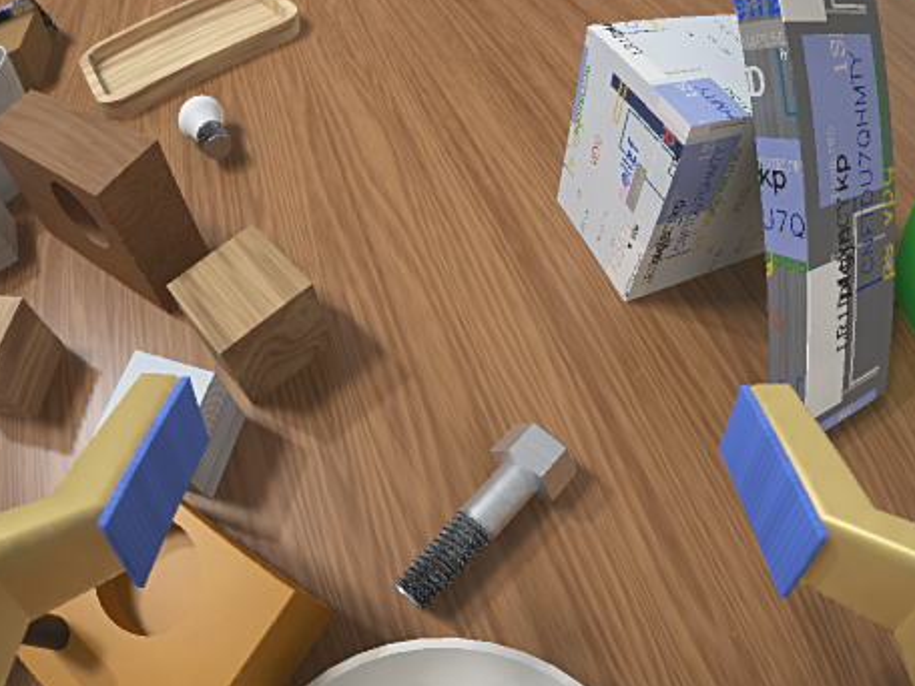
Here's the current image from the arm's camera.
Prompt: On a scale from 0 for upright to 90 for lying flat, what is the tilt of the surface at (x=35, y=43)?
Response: 1°

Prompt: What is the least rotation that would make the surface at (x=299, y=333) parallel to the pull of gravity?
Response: 0°

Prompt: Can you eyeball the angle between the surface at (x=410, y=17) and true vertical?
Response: 90°

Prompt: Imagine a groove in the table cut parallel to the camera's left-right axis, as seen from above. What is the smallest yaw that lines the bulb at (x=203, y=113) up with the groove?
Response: 55°

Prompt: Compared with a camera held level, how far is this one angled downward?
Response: 59°

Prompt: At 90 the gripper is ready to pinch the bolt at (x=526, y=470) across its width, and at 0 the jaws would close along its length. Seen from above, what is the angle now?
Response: 49°

